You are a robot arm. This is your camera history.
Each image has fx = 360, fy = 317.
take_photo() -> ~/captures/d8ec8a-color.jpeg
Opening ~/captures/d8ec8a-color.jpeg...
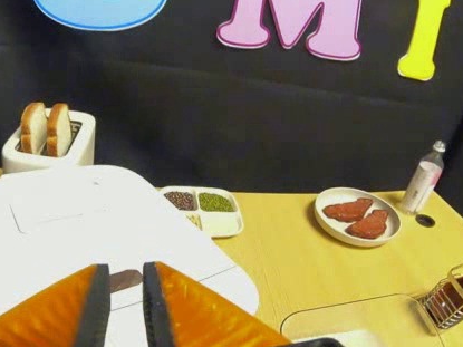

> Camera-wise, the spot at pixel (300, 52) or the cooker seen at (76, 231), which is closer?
cooker seen at (76, 231)
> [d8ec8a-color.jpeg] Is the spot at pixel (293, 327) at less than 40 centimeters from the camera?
no
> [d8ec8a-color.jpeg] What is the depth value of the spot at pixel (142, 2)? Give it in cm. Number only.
58.2
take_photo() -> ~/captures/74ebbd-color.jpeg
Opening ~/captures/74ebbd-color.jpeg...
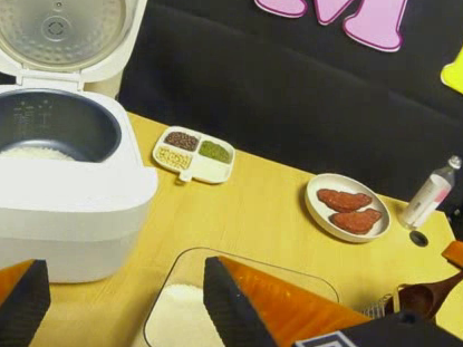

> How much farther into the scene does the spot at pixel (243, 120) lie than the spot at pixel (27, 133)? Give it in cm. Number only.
33.3
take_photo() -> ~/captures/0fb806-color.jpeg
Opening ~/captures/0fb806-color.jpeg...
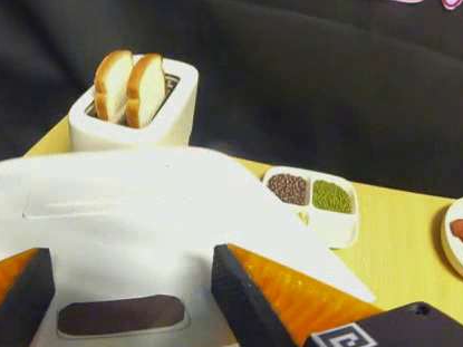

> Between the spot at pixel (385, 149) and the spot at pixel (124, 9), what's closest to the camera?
spot at pixel (124, 9)
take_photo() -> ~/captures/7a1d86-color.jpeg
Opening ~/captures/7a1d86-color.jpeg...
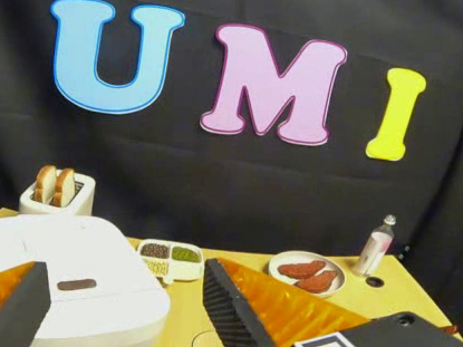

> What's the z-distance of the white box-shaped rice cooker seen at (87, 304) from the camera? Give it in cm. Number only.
38.8
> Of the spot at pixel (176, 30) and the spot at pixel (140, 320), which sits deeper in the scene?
spot at pixel (176, 30)
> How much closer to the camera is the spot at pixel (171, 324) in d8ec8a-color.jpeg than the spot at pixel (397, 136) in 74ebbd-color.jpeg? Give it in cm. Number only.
71.1
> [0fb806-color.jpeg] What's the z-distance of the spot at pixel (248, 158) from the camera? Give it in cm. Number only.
66.5
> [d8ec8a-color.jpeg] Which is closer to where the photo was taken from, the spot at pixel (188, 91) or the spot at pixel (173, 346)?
spot at pixel (173, 346)
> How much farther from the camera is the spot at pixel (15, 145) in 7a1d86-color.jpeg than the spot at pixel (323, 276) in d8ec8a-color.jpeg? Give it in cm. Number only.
20.2
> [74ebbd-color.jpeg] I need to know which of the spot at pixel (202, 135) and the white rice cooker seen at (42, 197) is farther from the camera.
spot at pixel (202, 135)
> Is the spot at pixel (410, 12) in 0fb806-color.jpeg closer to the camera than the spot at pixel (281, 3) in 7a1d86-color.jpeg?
yes
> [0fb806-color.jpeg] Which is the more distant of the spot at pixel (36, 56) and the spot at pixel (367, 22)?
spot at pixel (36, 56)
